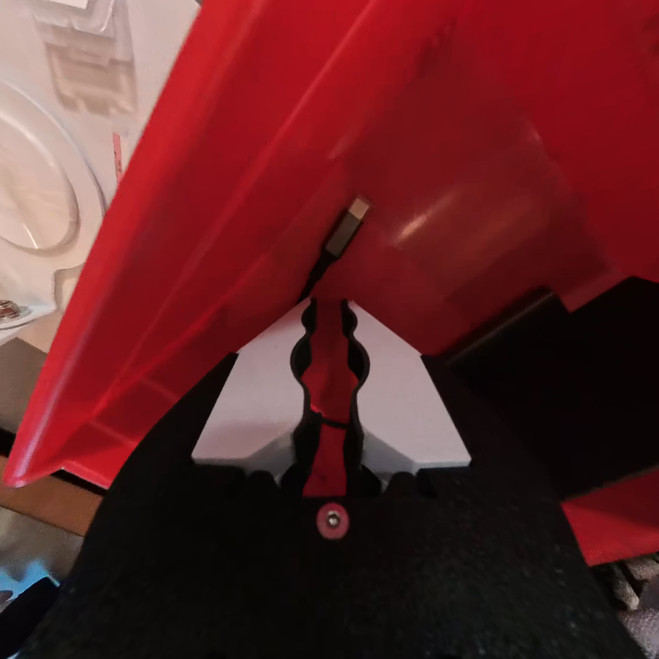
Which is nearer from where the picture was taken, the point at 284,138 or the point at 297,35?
the point at 297,35

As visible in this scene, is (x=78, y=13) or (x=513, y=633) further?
(x=78, y=13)

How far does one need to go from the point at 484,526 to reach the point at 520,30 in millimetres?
136

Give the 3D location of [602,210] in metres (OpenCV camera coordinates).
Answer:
(0.115, -0.050, 0.116)

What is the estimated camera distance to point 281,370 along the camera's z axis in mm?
88

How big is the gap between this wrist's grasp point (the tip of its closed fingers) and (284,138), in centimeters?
9.6

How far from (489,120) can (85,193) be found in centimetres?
18.7

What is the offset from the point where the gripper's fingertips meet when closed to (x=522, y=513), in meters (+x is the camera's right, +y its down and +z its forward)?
(0.038, 0.051, -0.098)

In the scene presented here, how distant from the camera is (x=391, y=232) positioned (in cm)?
13.7

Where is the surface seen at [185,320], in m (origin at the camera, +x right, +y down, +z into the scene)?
(-0.059, -0.004, 0.114)

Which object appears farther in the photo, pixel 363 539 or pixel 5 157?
pixel 5 157

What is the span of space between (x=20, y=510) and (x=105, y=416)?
239 millimetres

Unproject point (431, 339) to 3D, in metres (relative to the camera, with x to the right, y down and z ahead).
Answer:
(0.061, 0.006, 0.166)

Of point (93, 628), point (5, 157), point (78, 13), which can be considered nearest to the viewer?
point (93, 628)

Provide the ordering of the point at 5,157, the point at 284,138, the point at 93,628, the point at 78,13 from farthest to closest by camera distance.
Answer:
the point at 5,157
the point at 78,13
the point at 284,138
the point at 93,628

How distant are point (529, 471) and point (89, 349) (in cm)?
10.4

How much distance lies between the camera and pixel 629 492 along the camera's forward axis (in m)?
0.179

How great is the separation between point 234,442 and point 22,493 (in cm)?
31.8

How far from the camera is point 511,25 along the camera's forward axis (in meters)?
0.086

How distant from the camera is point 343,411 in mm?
204

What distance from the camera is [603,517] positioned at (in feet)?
0.597

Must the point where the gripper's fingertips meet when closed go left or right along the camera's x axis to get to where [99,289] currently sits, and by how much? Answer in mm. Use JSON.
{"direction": "left", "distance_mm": 43}

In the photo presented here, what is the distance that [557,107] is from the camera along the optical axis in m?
0.097

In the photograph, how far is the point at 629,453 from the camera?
9.1cm

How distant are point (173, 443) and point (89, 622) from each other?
31 millimetres

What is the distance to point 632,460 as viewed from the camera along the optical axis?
0.090m

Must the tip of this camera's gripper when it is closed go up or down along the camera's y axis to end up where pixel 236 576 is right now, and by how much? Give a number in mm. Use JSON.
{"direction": "down", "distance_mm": 54}
